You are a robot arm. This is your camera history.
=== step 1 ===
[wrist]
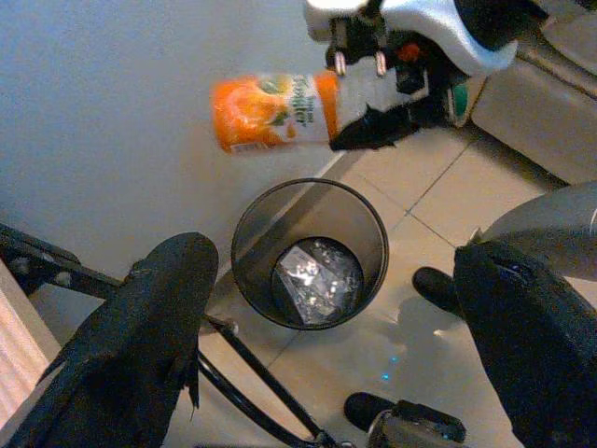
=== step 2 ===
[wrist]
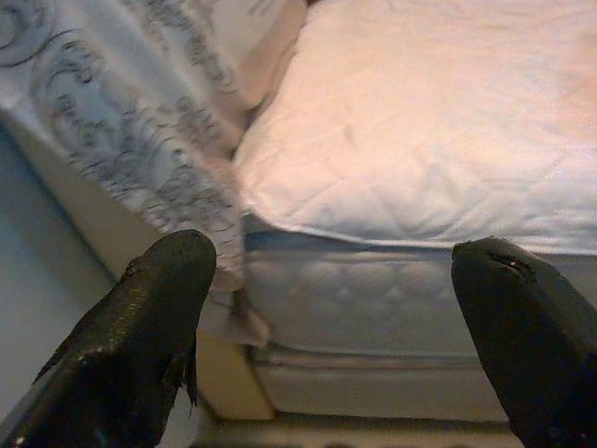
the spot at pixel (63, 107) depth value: 0.33 m
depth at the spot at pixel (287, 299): 0.54 m
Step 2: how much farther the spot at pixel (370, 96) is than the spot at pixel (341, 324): 0.11 m
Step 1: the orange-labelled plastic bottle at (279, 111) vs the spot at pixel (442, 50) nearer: the spot at pixel (442, 50)
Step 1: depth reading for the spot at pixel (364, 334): 0.79 m
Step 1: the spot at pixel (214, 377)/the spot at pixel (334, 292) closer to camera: the spot at pixel (214, 377)
